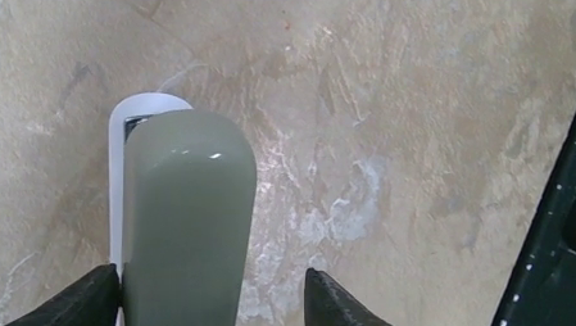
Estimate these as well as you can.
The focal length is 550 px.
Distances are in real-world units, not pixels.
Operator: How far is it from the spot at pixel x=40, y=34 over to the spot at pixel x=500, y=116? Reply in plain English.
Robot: Between the spot at pixel x=40, y=34 and the spot at pixel x=500, y=116, the distance is 17.9 centimeters.
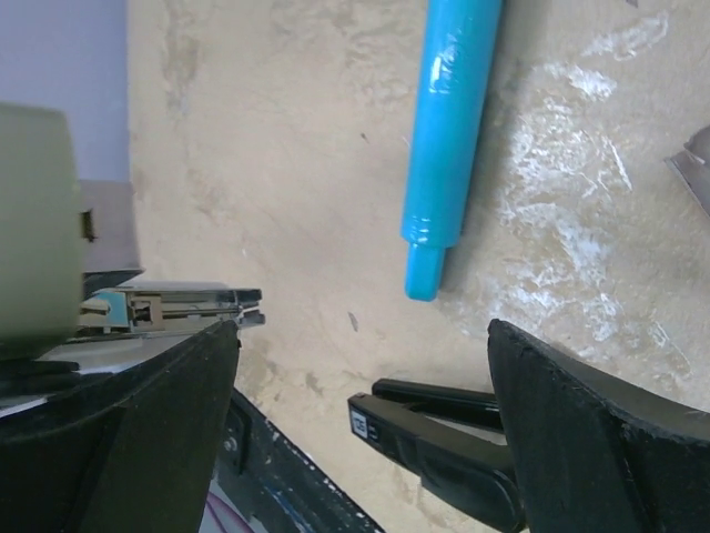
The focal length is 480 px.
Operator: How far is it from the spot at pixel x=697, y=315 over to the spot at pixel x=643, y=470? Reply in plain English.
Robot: Between the spot at pixel x=697, y=315 and the spot at pixel x=643, y=470, the distance is 15.7 centimeters.
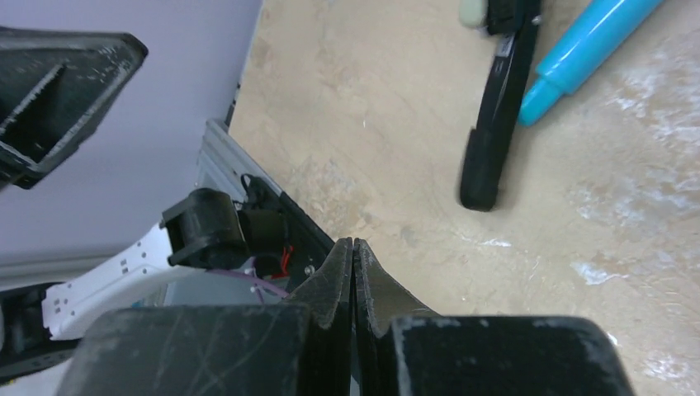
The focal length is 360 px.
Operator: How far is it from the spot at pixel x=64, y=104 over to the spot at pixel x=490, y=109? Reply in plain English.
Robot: Between the spot at pixel x=64, y=104 and the spot at pixel x=490, y=109, the distance is 26.5 centimeters.
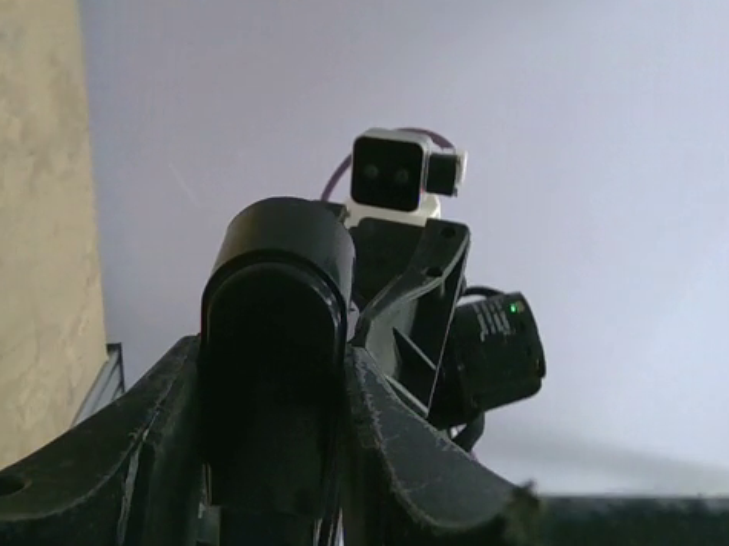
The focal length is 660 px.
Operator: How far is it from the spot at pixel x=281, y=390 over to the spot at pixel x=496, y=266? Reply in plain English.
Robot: Between the spot at pixel x=281, y=390 and the spot at pixel x=496, y=266, the distance is 76.0 centimeters.
